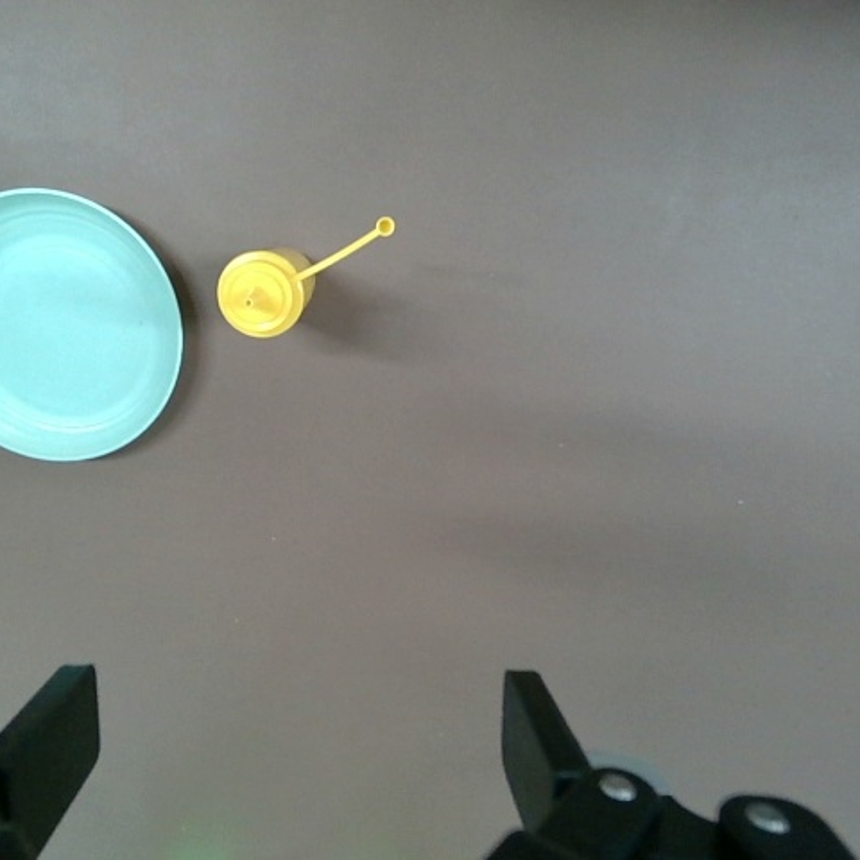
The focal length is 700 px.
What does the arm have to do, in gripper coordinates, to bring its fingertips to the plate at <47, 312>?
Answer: Left: 215 millimeters / up: 108 millimeters / forward: 374 millimeters
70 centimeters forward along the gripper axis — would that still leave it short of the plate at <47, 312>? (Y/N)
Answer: N
